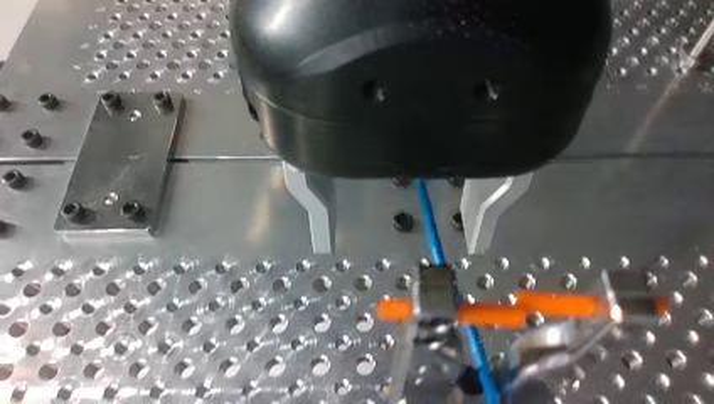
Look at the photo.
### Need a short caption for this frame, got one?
Gripper above a blue cable on a perforated metal table

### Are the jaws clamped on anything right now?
No, the jaws are open and don't appear to be gripping anything.

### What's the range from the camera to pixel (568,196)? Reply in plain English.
Its depth is about 0.280 m.

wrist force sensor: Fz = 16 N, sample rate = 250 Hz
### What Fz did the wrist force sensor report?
It reported an Fz of 16 N.

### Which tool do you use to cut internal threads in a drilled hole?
A tap

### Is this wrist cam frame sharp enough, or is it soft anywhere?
It's a bit soft overall, with blur on the parts near the bottom edge and some glare on the metal.

